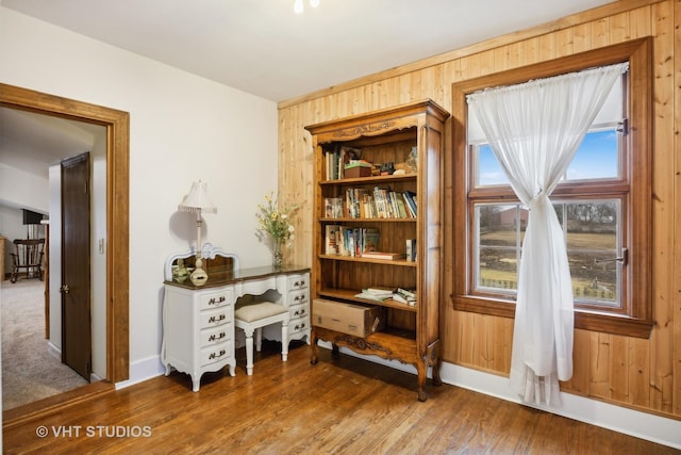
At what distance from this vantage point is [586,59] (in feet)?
7.41

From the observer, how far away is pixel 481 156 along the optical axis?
2777 mm

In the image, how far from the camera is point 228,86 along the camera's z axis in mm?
3500

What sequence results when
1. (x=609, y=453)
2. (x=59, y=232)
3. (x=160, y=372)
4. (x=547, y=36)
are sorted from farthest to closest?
(x=59, y=232) → (x=160, y=372) → (x=547, y=36) → (x=609, y=453)

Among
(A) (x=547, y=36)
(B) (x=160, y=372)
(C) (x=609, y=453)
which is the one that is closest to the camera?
(C) (x=609, y=453)

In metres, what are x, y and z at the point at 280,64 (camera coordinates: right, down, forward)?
(-0.52, -1.41, 3.04)

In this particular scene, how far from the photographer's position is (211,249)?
3.32 metres

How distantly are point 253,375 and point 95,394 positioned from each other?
114cm

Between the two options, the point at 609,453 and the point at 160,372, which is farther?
the point at 160,372

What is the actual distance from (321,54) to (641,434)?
3.39 metres

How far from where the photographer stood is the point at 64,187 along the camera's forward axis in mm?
3410

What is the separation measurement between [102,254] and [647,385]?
13.0ft

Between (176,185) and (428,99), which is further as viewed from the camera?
(176,185)

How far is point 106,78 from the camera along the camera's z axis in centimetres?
266

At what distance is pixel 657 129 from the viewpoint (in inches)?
81.5

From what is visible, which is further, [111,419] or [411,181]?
[411,181]

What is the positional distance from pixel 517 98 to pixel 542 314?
1.50 metres

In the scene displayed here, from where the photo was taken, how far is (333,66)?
309cm

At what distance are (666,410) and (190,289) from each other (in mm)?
3185

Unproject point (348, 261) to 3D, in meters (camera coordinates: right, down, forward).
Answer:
(0.08, 0.33, 3.40)

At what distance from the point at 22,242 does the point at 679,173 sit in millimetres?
10915

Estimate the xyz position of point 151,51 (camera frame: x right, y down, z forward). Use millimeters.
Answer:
(-1498, -1393, 2779)

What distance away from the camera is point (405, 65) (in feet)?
9.97
